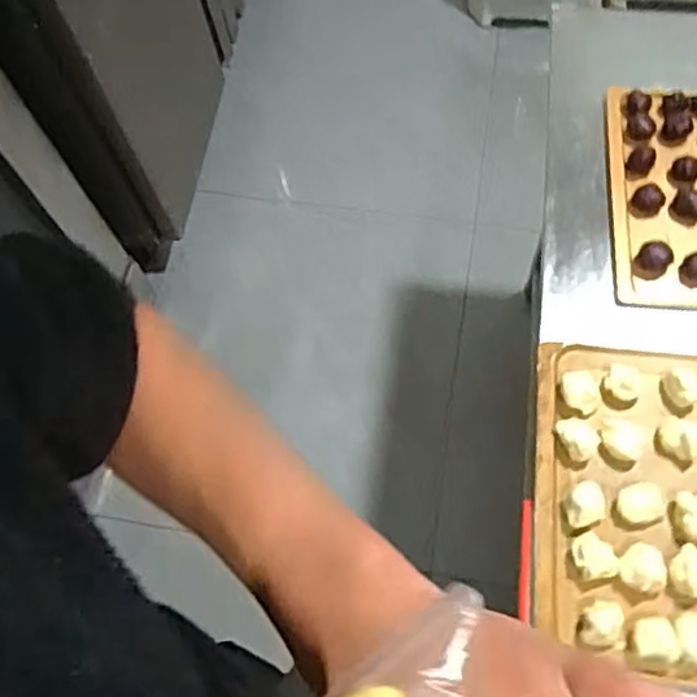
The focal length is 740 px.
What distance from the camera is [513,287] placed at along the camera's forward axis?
1651 mm

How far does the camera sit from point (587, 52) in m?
0.928

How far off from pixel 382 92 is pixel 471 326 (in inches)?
31.49

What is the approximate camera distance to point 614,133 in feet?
2.856

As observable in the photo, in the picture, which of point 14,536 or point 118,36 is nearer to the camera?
point 14,536

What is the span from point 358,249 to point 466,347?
1.092ft

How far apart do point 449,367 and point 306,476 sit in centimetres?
131.0

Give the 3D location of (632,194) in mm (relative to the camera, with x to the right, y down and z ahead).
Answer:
(335, -184, 833)

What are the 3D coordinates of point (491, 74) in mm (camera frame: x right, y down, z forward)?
(392, -756, 1920)

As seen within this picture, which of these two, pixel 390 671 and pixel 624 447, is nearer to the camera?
pixel 390 671

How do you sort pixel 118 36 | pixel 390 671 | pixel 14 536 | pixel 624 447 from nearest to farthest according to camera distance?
pixel 390 671, pixel 14 536, pixel 624 447, pixel 118 36

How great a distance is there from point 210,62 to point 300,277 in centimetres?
54.5

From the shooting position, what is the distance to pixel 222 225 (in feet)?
5.761

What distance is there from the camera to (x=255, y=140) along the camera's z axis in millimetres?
1978

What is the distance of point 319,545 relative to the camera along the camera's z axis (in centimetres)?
32.1

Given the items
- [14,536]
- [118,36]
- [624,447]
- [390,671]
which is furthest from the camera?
[118,36]

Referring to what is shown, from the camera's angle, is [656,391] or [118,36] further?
[118,36]

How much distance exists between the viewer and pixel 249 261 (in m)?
1.691

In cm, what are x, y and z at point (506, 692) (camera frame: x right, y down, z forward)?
(5.1, 10.7, 24.9)

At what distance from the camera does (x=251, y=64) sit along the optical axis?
200.2 cm

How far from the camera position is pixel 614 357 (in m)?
0.767

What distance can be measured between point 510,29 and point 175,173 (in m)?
0.946

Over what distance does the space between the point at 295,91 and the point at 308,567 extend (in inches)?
74.79
